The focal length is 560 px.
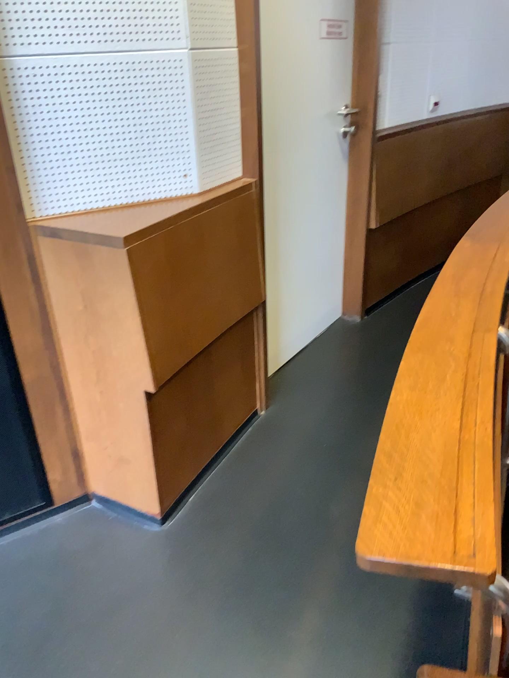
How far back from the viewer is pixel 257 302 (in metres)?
1.96

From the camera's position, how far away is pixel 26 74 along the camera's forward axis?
1287 millimetres

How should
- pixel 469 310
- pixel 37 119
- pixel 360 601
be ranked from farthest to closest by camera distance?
pixel 360 601 → pixel 37 119 → pixel 469 310

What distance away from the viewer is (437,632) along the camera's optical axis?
4.44 ft

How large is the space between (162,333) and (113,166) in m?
0.45

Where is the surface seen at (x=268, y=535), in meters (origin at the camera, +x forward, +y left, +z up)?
(1.62, -0.04, -0.59)

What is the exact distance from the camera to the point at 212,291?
166 centimetres

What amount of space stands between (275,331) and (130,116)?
106 centimetres

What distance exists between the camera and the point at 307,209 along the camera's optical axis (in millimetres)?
2365

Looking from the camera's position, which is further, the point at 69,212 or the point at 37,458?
the point at 37,458

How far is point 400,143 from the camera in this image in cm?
273

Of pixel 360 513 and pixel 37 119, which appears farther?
pixel 37 119

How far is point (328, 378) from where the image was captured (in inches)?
93.2

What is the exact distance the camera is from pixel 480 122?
328cm

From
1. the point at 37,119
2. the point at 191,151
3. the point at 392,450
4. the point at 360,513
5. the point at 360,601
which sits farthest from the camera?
the point at 191,151

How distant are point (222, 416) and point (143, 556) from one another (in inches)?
21.1

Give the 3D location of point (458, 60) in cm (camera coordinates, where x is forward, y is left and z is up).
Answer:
(308, -112, 148)

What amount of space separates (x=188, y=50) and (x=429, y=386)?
1.10 meters

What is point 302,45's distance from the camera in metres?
2.05

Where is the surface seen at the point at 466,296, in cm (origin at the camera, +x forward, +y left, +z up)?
(118, -45, 7)

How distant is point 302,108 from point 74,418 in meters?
1.40

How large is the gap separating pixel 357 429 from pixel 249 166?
3.30 feet

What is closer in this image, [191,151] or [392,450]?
[392,450]
